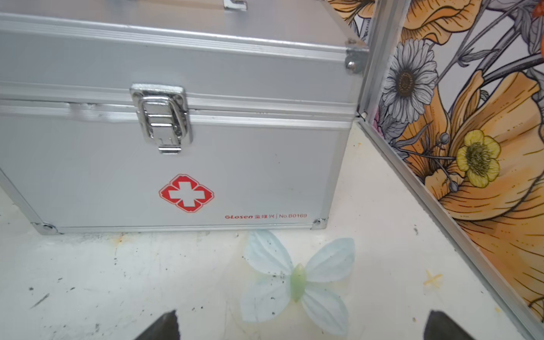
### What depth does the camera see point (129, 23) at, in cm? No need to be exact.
15 cm

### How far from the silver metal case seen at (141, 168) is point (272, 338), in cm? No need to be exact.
15 cm

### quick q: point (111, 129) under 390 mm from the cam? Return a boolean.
true

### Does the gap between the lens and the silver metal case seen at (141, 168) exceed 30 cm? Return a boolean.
false

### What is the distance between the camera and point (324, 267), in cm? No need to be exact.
22 cm

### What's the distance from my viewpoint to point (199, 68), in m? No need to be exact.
0.16 m

